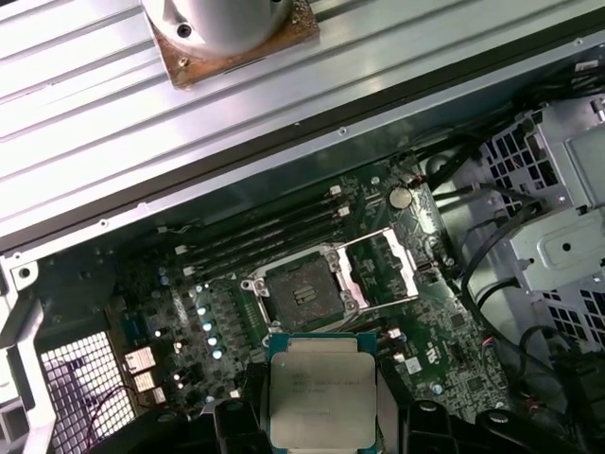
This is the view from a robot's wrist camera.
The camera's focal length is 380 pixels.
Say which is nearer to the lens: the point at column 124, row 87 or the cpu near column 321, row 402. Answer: The cpu near column 321, row 402
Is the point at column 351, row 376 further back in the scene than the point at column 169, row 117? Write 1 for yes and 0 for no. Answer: 0
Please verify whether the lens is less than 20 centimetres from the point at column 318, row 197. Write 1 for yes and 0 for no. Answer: 0
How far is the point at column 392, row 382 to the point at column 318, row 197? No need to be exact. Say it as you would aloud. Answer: Twenty-three centimetres
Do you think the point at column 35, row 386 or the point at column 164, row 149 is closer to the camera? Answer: The point at column 35, row 386
